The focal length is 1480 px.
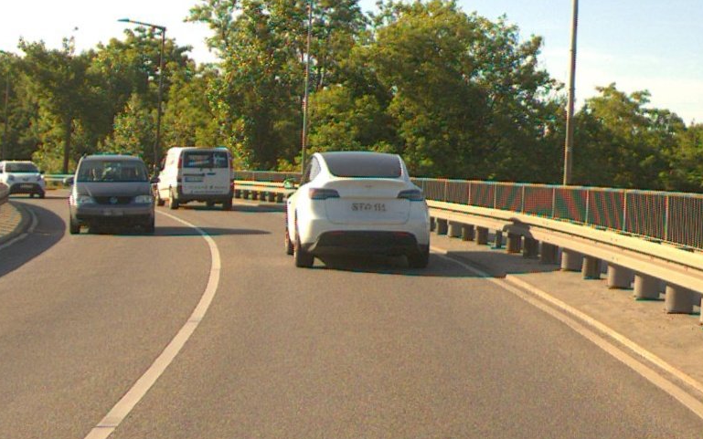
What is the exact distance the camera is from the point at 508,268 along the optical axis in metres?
19.7

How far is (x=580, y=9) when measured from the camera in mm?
31666

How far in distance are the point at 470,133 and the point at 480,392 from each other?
58.7m

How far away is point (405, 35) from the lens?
60019mm

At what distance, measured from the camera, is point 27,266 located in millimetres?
21659

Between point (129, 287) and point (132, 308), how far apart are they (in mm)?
2379

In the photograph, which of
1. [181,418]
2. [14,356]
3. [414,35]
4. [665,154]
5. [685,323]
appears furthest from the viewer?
[665,154]

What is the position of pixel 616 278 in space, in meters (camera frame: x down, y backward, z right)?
(0.66, -16.77, 3.04)

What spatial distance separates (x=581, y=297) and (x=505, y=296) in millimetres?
1232

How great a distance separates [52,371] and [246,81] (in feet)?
182

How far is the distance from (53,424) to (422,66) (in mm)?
52102

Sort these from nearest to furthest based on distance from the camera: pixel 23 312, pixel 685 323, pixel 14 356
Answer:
1. pixel 14 356
2. pixel 685 323
3. pixel 23 312

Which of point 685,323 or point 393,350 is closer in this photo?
point 393,350

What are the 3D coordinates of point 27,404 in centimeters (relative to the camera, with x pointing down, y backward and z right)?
(112, -976, -205)

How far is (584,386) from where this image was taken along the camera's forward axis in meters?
9.99

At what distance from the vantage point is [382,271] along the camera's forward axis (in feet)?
66.7

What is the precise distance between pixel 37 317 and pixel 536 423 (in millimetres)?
7302

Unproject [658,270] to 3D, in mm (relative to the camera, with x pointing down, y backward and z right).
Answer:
(474, -13930, 2926)

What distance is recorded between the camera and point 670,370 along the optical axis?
10709 millimetres

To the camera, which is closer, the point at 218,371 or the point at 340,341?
the point at 218,371

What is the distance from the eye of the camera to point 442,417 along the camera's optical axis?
894 centimetres

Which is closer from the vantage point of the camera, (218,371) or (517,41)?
(218,371)

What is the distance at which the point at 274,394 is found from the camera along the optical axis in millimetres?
9824
